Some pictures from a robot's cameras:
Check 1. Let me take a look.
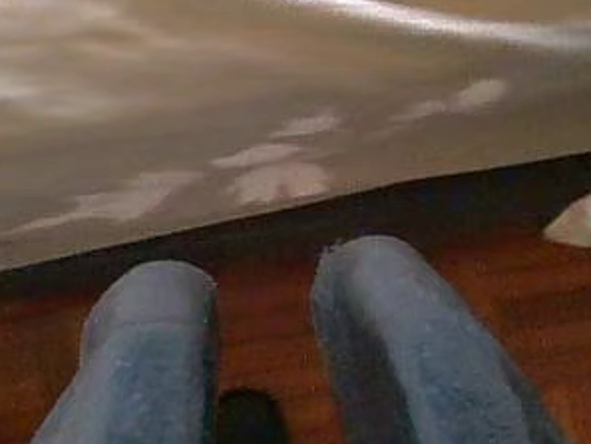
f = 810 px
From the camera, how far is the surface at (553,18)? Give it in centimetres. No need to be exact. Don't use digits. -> Twenty-six centimetres.
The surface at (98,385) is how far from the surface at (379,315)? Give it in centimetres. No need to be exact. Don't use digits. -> Three centimetres.
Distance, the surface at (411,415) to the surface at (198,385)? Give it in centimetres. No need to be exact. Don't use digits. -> Two centimetres.
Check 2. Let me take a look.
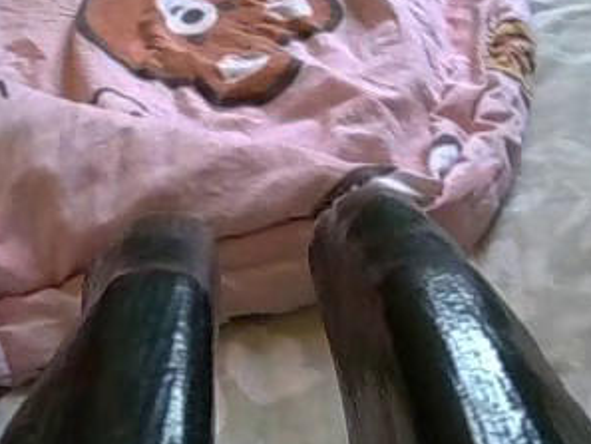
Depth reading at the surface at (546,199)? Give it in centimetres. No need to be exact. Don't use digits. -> Fifty-two centimetres.
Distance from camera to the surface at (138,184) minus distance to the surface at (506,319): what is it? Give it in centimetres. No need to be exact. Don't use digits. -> Thirty-five centimetres.
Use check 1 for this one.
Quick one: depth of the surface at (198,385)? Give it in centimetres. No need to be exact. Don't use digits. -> Seven centimetres.
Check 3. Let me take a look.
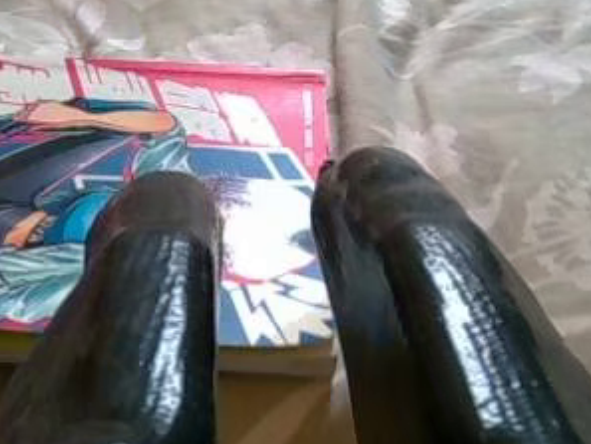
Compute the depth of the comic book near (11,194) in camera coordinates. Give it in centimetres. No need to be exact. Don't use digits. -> Twenty-eight centimetres.
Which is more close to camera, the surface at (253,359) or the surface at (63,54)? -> The surface at (253,359).
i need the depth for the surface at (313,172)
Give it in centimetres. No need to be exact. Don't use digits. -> Thirty centimetres.
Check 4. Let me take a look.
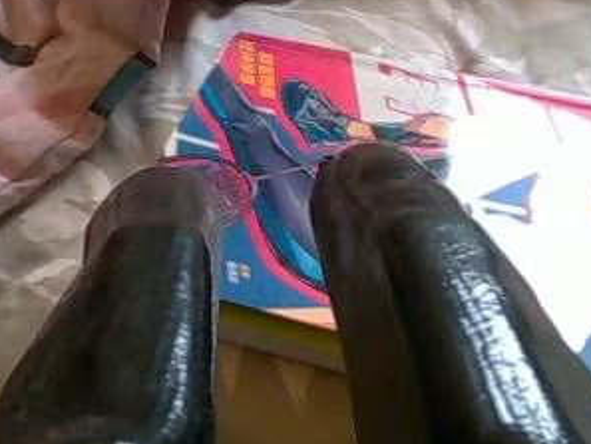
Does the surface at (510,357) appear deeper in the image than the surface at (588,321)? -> No.
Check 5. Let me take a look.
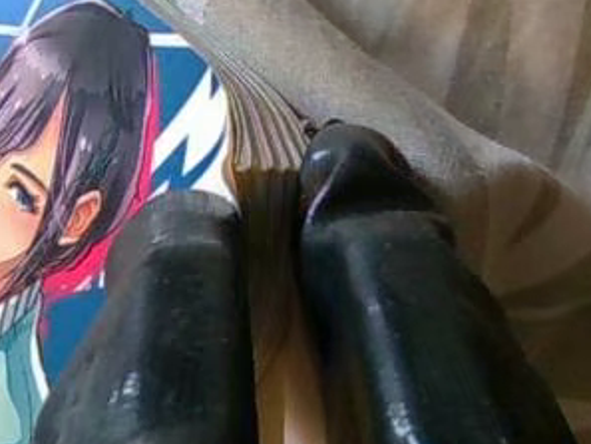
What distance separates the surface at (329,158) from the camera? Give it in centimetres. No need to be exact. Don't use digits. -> Nine centimetres.
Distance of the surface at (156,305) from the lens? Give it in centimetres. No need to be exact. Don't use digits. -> Six centimetres.
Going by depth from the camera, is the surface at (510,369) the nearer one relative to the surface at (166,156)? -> Yes.
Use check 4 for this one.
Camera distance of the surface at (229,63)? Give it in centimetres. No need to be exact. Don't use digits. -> Thirty-three centimetres.
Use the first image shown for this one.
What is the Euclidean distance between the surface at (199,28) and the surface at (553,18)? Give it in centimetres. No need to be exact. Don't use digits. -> Eleven centimetres.
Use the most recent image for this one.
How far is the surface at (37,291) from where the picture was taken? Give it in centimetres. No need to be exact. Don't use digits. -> Thirteen centimetres.
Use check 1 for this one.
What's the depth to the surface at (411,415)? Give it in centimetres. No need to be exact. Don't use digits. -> Seven centimetres.
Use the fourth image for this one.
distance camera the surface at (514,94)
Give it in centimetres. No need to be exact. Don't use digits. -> Thirty-three centimetres.
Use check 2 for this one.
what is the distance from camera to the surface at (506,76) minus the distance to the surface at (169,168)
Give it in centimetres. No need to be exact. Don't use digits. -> Fourteen centimetres.
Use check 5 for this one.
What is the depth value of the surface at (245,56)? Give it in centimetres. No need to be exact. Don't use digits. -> Thirteen centimetres.
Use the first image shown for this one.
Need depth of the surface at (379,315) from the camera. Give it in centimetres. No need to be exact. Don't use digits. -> Eight centimetres.
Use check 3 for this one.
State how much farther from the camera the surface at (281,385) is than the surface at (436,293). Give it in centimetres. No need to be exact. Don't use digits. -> Nineteen centimetres.
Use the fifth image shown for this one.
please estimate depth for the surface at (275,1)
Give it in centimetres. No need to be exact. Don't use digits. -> Fourteen centimetres.
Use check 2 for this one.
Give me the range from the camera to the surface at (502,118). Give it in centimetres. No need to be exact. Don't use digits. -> Fifty-three centimetres.
